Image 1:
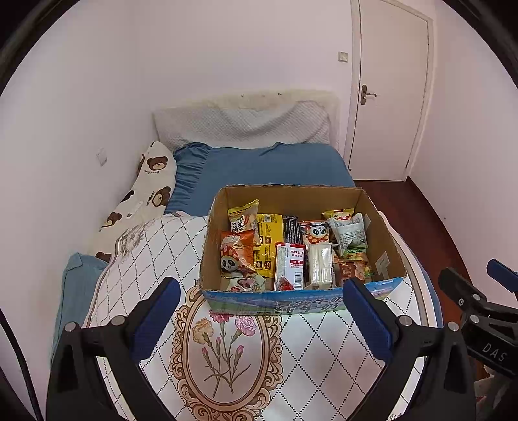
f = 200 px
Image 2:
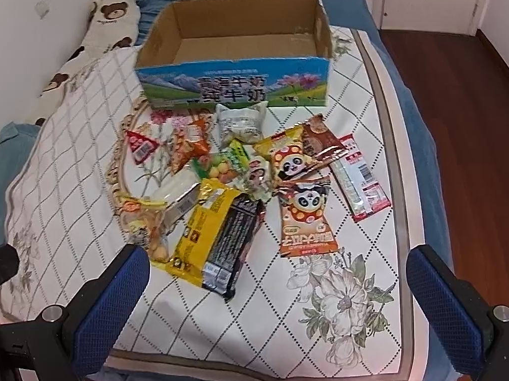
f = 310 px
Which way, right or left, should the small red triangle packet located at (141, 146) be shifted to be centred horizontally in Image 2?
Right

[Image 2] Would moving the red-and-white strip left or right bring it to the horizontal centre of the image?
Left

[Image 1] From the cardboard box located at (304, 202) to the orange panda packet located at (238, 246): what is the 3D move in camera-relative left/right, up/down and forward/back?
13.8 cm to the left; 8.5 cm down; 10.1 cm back

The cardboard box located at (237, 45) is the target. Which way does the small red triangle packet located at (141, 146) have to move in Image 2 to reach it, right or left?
Right

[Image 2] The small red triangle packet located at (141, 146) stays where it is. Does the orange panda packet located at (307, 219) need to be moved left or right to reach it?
Left

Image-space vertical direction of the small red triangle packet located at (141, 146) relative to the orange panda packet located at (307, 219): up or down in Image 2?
Up

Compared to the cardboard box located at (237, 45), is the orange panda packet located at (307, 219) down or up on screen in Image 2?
Down

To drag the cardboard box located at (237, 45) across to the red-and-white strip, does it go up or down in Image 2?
Down

